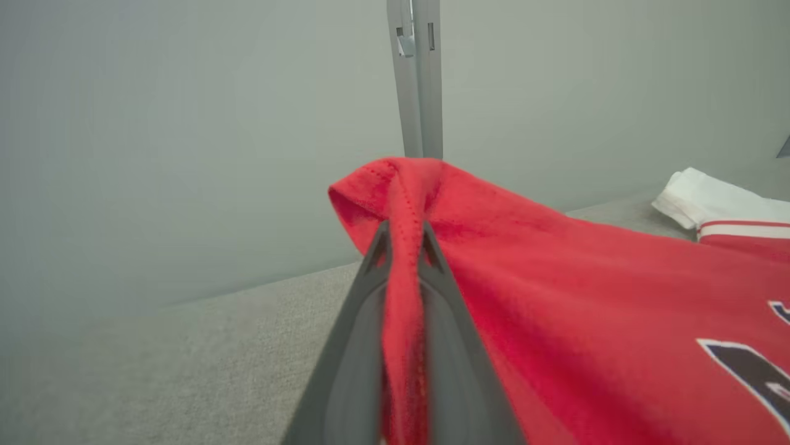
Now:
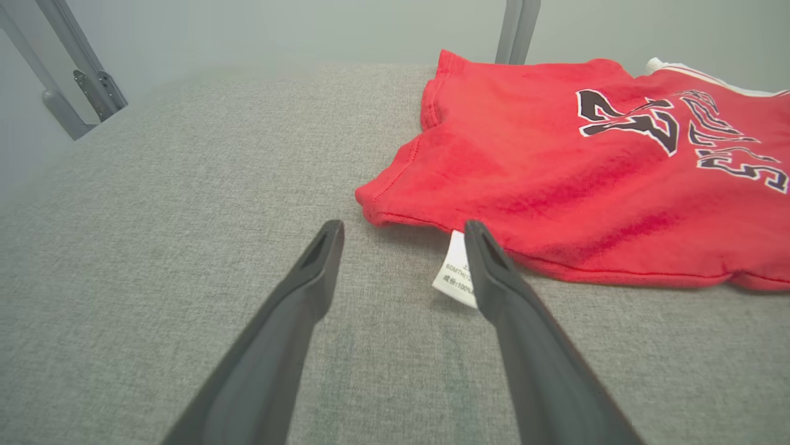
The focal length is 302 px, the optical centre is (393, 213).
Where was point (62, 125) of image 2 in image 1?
out of view
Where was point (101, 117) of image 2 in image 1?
out of view
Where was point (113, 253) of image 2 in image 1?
out of view
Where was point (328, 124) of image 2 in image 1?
out of view
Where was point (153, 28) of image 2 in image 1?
out of view
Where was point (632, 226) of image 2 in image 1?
out of view
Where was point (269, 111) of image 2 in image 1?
out of view
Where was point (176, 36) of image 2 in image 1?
out of view
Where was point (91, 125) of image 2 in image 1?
out of view
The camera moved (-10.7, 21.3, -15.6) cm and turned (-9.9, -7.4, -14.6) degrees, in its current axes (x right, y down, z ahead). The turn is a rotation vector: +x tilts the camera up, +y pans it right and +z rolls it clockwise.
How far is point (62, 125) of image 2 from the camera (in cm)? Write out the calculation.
In image 1: out of view, so can't triangulate
Estimated depth ≈ 63.7 cm
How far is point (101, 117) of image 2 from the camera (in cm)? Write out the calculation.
In image 1: out of view, so can't triangulate
Estimated depth ≈ 76.2 cm
